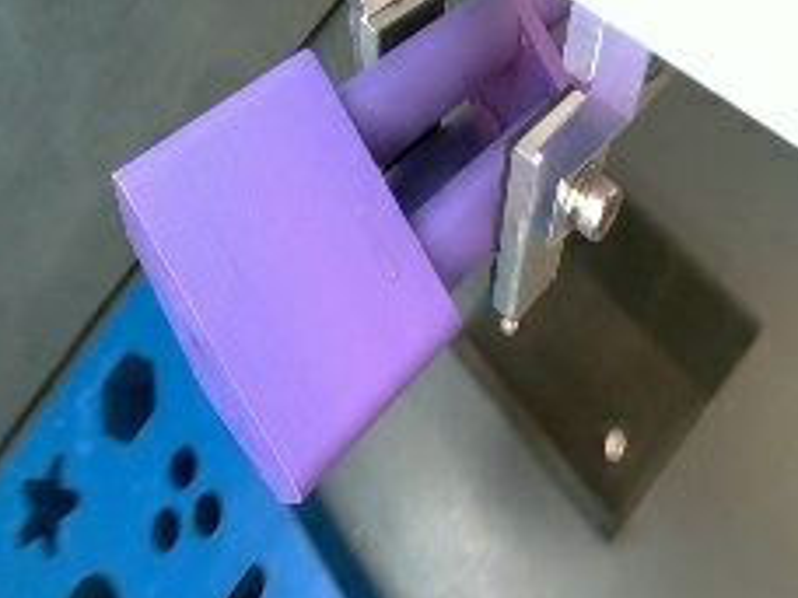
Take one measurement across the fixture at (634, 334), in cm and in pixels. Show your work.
True size ≈ 10.6 cm
Edge pixels: (530, 438), (701, 268)
Size in pixels = √((701 − 530)² + (438 − 268)²) = 241 px
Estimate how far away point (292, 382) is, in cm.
9.9
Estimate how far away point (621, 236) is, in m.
0.289
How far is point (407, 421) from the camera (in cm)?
32.9
